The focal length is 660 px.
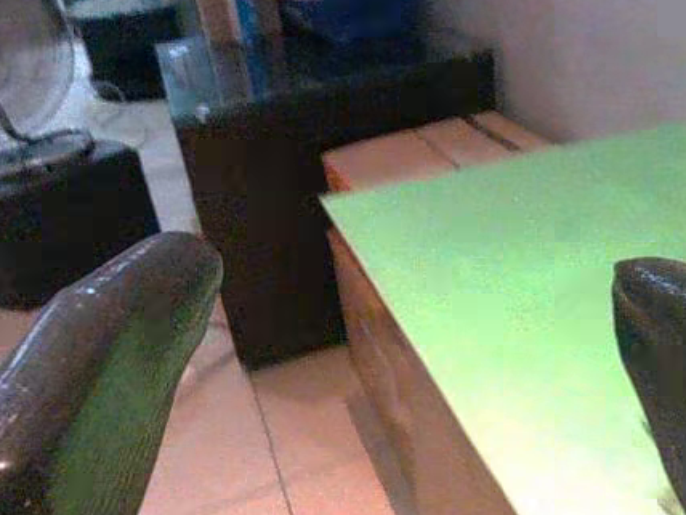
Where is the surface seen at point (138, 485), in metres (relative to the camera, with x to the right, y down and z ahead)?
(-0.025, 0.028, 0.083)

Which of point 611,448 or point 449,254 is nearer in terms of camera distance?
point 611,448

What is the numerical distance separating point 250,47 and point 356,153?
0.34 metres

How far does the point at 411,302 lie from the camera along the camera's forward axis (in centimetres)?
49.6

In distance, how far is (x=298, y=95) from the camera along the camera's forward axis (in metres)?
0.93

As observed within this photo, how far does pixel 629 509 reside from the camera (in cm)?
34.1

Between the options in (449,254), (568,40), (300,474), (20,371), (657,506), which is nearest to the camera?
(20,371)

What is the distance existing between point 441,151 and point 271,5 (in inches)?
19.43

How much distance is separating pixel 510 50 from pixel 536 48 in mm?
65

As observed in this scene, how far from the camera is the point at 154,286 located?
84mm

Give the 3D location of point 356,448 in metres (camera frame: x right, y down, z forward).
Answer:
(0.022, 0.299, 1.045)

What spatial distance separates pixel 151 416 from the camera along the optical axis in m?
0.08

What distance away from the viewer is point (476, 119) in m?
1.01

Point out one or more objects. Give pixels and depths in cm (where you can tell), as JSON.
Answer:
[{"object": "dark low cabinet", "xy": [302, 121]}, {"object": "cardboard box", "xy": [430, 145], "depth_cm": 95.6}]

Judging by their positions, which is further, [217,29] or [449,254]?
[217,29]

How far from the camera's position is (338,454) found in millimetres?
1037

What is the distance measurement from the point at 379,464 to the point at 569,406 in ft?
2.17

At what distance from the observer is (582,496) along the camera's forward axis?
0.35m
